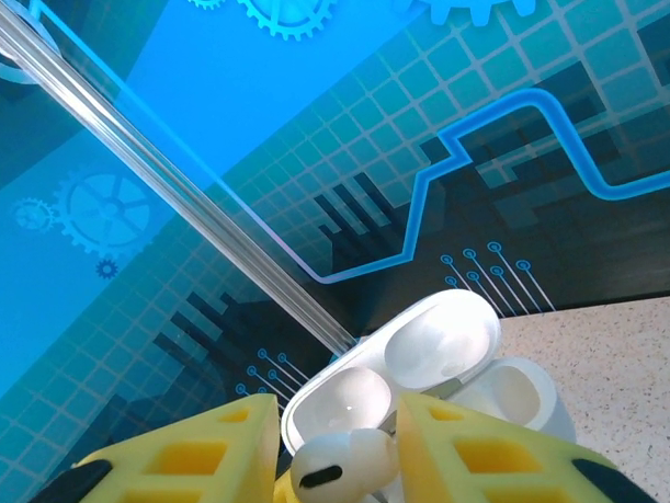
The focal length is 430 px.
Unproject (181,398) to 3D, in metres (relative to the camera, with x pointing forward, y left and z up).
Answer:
(0.677, 0.245, -0.234)

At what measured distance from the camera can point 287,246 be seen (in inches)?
29.58

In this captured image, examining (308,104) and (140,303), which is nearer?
(308,104)

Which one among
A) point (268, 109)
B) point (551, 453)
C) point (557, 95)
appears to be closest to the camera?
point (551, 453)

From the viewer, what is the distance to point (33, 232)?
1.974 feet

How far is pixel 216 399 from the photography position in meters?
0.712

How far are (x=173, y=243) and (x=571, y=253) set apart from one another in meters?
0.596

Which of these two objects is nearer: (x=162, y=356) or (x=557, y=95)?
(x=557, y=95)

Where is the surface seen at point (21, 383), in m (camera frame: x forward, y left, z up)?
(0.554, 0.413, -0.173)

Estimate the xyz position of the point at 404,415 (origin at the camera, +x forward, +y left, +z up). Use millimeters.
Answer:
(86, -14, -33)

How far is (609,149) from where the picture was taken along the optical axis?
0.402 meters

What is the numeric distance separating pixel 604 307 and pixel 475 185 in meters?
0.223

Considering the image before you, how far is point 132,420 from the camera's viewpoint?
625 millimetres

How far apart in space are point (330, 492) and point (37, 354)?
0.638 m

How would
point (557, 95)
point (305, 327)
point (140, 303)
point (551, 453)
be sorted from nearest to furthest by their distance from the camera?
point (551, 453), point (557, 95), point (140, 303), point (305, 327)

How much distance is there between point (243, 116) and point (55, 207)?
0.316 metres

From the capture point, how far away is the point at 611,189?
427 mm

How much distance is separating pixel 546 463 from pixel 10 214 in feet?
2.362

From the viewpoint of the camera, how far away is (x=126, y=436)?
615mm

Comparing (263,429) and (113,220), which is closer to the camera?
(263,429)

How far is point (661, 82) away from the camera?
1.143 feet

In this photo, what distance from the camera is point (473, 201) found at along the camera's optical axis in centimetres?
51.2

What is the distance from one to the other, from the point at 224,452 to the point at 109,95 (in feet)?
2.445
